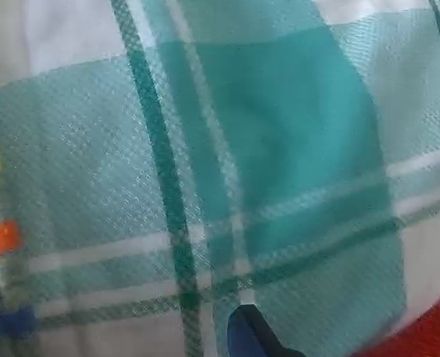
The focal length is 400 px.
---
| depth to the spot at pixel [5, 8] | 14.6 cm |
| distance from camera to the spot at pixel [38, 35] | 14.4 cm |
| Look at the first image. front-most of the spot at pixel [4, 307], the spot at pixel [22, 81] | the spot at pixel [4, 307] |
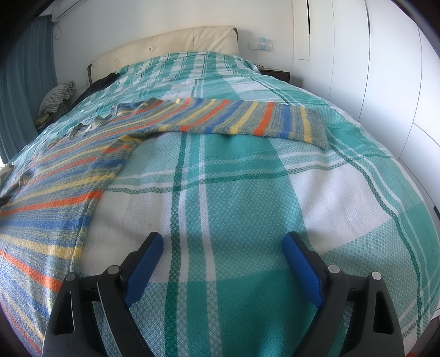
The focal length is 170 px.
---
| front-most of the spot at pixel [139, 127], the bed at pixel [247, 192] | the bed at pixel [247, 192] |
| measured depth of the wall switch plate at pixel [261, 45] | 125.9 cm |
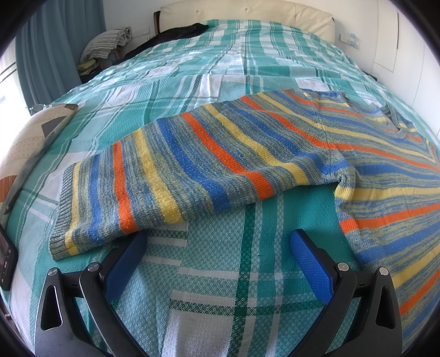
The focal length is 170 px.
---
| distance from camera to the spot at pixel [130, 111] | 19.5 cm |
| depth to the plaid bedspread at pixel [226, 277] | 8.1 cm |
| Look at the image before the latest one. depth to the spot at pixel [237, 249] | 9.3 cm |
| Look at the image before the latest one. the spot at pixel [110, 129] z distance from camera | 23.7 cm |
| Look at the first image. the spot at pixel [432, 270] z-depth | 14.5 cm |
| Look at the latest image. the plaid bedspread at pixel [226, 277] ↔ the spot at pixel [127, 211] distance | 6.9 cm |
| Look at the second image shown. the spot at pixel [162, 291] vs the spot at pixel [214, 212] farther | the spot at pixel [214, 212] |
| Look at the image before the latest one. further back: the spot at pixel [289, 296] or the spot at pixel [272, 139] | the spot at pixel [272, 139] |
